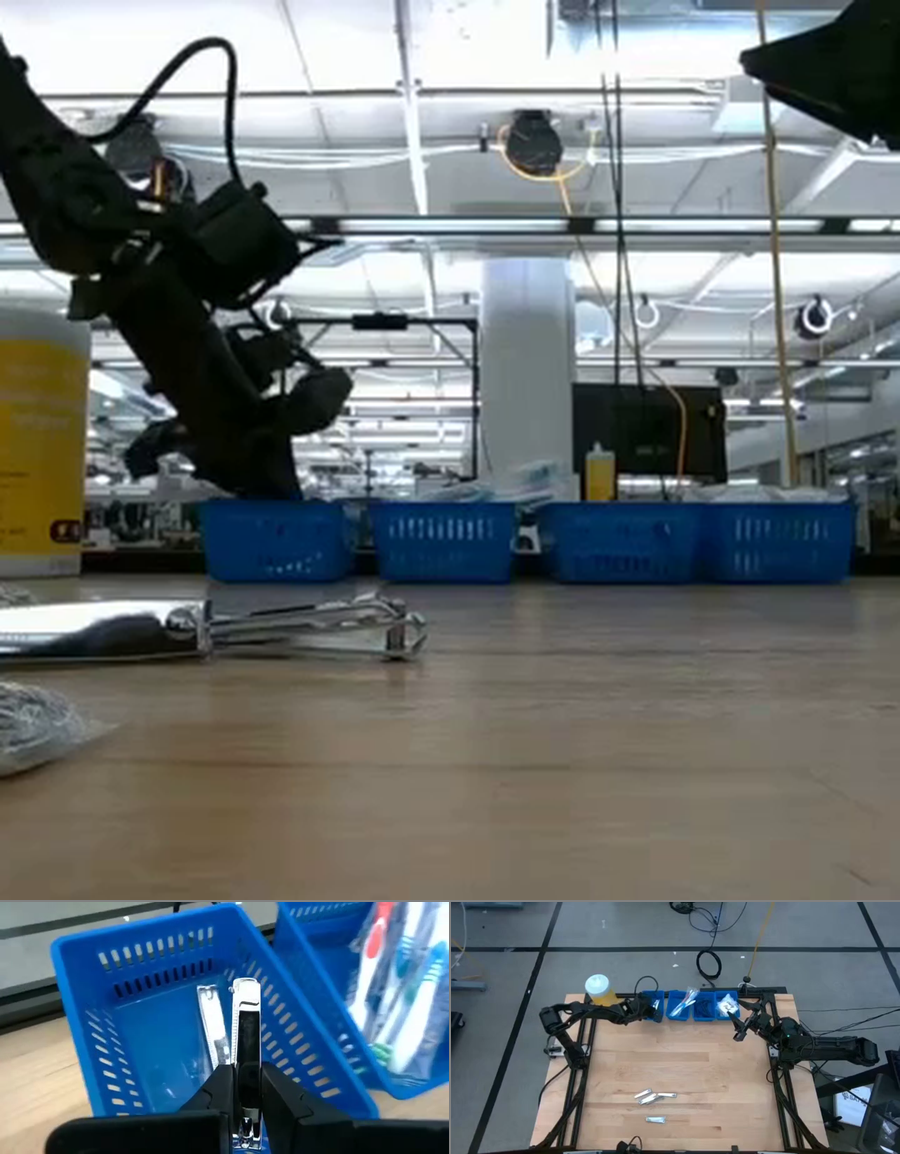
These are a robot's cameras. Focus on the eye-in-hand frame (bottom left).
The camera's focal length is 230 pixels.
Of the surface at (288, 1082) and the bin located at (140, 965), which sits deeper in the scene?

It's the bin located at (140, 965).

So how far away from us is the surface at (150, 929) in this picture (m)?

Maybe 0.134 m.

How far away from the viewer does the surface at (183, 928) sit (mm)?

It's 143 mm away.

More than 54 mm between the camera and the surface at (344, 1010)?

Yes

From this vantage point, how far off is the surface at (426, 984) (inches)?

The camera is 5.5 in from the surface at (426, 984).

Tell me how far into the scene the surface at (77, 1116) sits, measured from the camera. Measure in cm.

I'd estimate 13.7 cm.

